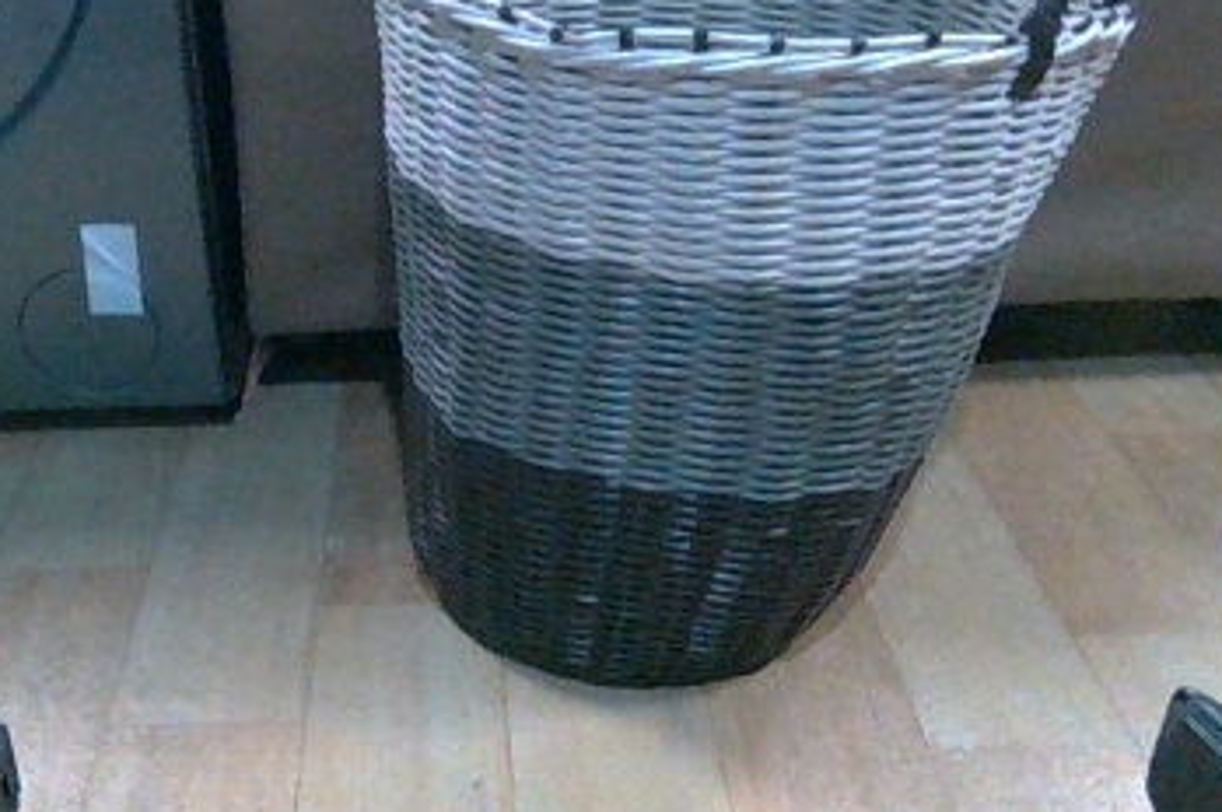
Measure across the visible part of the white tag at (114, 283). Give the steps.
Physical size ≈ 6.8 cm
Opposite edges: (109, 227), (117, 317)
Size in pixels = √((117 - 109)² + (317 - 227)²) = 90 px
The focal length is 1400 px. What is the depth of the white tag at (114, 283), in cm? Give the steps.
Depth = focal length · physical size / size in pixels = 1400 · 6.8 / 90 = 105.8 cm
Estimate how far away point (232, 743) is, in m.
0.842
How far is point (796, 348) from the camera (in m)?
0.723
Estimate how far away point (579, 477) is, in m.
0.788
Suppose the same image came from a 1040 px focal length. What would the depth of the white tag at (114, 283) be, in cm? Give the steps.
Depth = focal length · physical size / size in pixels = 1040 · 6.8 / 90 = 78.6 cm
